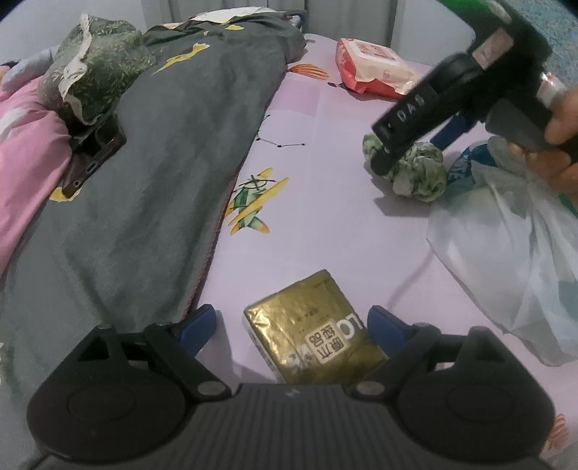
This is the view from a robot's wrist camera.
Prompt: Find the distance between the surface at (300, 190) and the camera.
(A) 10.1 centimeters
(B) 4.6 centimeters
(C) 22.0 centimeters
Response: C

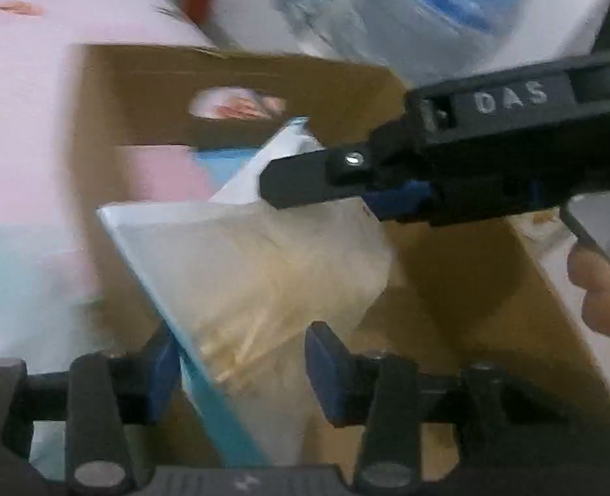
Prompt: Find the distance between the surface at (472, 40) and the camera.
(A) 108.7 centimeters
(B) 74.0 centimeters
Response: B

